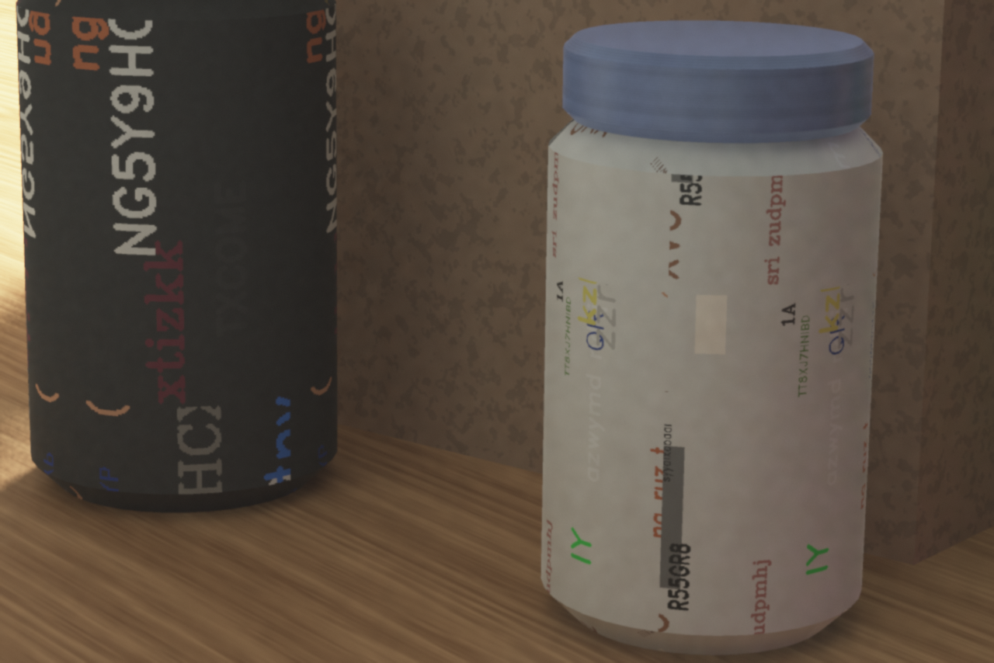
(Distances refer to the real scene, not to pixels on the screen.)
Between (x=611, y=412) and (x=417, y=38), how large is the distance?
0.15 metres

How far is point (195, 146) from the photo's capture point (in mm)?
512

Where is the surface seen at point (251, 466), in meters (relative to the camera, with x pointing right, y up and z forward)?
(-0.052, -0.029, 0.532)

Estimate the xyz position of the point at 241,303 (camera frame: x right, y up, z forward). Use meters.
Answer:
(-0.053, 0.006, 0.523)

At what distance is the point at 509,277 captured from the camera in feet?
1.84

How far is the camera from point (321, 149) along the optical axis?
533 millimetres

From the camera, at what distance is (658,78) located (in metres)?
0.43

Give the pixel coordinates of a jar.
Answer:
[710,332]

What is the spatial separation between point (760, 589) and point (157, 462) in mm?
142

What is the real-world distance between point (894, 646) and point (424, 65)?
18.0cm

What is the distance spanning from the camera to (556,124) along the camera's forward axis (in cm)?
54.6

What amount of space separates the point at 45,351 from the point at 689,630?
0.532 ft

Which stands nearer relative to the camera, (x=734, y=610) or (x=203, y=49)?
(x=734, y=610)

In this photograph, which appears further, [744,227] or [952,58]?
[952,58]

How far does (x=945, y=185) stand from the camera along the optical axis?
1.619 feet

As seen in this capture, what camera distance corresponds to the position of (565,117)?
544 millimetres

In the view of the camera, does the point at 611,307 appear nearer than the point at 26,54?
Yes

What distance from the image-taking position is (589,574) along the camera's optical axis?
1.504ft
